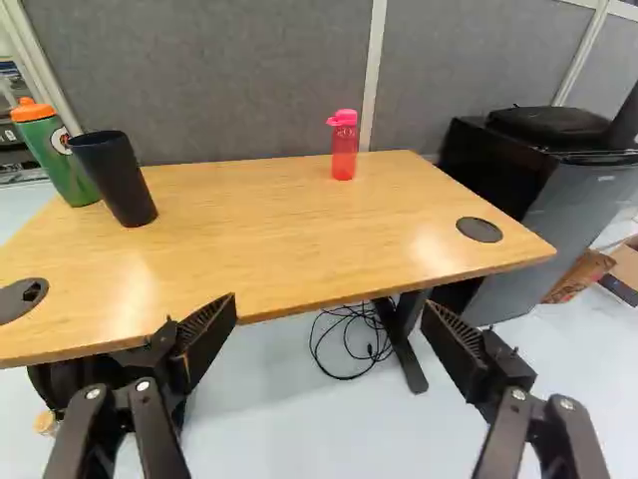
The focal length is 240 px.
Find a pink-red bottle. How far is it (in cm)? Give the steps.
Location: (344, 120)
Endpoints: (332, 144), (357, 144)
Span in pixels = 357 - 332 = 25 px
True span ≈ 6.8 cm
Depth = focal length · true span / span in pixels = 240 · 6.8 / 25 = 65.3 cm
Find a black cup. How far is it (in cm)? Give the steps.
Location: (105, 154)
Endpoints: (96, 187), (137, 166)
Span in pixels = √((137 - 96)² + (187 - 166)²) = 46 px
True span ≈ 8.3 cm
Depth = focal length · true span / span in pixels = 240 · 8.3 / 46 = 43.3 cm
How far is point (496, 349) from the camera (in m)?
0.123
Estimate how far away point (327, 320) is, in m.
1.095
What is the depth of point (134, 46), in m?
0.581
